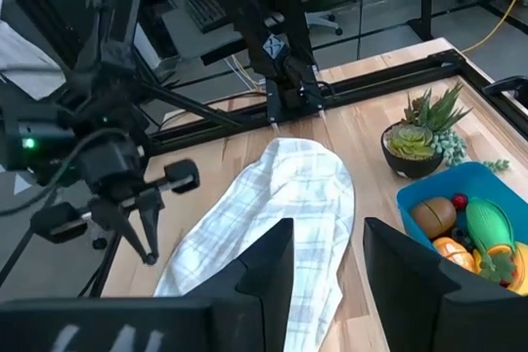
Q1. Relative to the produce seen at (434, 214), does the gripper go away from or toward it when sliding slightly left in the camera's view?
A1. away from

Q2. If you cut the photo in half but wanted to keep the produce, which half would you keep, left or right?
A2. right

